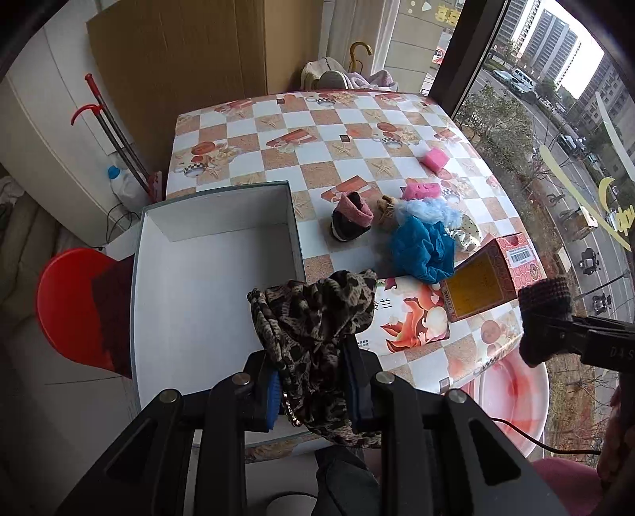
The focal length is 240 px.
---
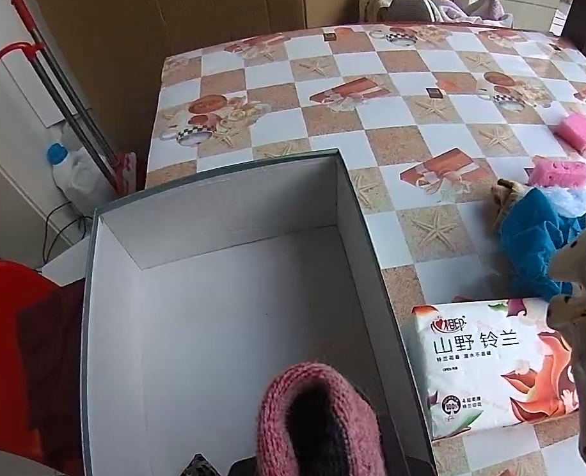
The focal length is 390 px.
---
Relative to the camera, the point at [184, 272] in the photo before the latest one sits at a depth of 33.4 cm.
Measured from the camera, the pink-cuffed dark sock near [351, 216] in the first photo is 33.1 cm away.
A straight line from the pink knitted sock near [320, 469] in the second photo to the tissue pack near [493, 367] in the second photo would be 19.5 cm long.
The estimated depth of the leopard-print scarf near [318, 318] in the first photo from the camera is 9.1 cm.
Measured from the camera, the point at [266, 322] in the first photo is 8.7 cm away.
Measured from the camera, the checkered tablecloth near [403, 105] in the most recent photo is 47.6 cm away.
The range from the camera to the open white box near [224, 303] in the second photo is 34.0 cm.
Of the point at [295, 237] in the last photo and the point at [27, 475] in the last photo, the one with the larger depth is the point at [27, 475] in the last photo.
